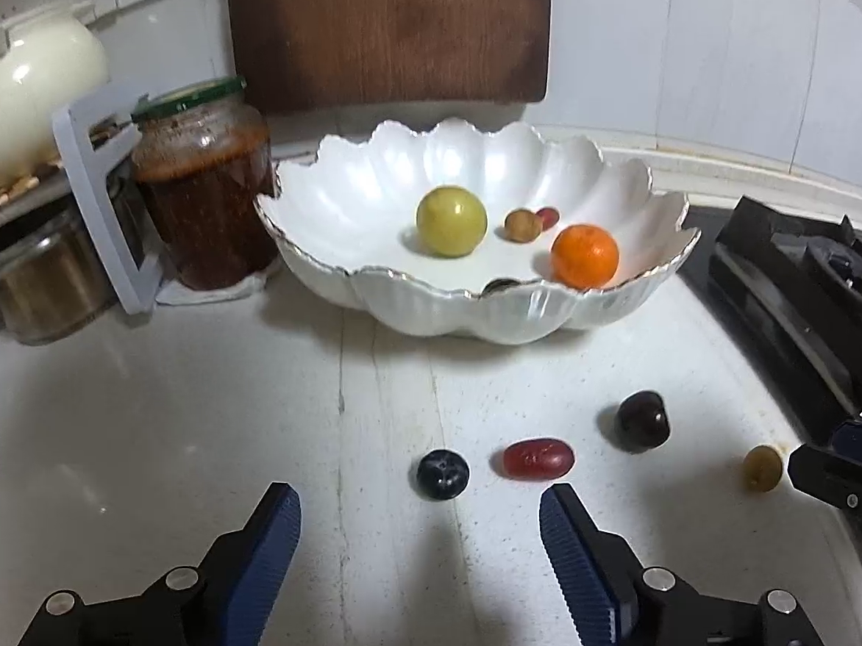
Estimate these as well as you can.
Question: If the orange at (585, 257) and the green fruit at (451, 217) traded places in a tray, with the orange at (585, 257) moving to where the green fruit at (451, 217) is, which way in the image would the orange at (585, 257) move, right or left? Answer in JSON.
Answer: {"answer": "left"}

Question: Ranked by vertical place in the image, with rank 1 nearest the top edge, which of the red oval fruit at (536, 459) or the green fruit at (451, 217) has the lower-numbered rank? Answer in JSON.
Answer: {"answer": "the green fruit"}

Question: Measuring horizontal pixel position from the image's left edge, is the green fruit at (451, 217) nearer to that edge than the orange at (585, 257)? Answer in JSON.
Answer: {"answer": "yes"}

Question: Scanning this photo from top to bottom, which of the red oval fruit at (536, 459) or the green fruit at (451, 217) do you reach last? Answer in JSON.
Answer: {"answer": "the red oval fruit"}

